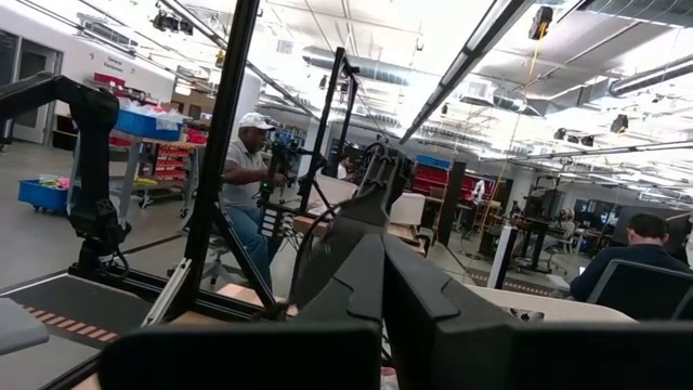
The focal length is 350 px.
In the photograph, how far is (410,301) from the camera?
7.1 cm

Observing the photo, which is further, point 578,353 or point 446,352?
point 446,352

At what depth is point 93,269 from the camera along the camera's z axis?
0.849 metres

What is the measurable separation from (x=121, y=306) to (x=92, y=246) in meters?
0.174

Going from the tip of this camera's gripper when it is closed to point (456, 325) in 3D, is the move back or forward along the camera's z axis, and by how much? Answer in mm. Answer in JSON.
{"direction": "back", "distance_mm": 53}

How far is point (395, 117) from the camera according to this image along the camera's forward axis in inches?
214.29

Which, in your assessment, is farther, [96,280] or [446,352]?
[96,280]

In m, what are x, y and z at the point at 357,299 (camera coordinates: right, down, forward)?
(0.002, 0.020, 0.065)

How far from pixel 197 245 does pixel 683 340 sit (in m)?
0.839

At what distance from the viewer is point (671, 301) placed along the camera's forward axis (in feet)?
6.445

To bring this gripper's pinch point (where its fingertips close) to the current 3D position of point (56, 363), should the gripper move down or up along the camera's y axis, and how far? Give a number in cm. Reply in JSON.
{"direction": "down", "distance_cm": 25.2}

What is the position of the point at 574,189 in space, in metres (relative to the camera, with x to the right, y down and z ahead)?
(3.540, -0.078, 5.359)

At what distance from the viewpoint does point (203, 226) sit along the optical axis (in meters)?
0.777

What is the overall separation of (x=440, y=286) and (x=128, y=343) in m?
0.055

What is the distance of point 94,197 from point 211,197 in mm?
293

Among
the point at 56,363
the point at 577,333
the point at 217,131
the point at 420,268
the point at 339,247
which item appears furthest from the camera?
the point at 217,131

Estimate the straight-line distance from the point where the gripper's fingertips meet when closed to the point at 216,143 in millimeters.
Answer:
717

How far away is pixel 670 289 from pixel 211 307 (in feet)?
7.974

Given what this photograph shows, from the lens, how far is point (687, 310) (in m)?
2.046

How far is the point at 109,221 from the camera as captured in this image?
84.6 cm

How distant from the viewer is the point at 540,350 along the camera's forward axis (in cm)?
3.4

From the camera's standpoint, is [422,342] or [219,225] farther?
[219,225]

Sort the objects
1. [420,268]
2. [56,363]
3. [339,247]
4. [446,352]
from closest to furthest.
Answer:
[446,352] < [420,268] < [339,247] < [56,363]

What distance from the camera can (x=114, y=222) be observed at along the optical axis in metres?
0.857

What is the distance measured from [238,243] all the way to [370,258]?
773mm

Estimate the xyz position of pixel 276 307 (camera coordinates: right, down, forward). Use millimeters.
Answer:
(-158, 262, 812)

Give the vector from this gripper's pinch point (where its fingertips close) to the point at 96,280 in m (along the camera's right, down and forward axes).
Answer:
(-0.611, 0.190, 0.733)
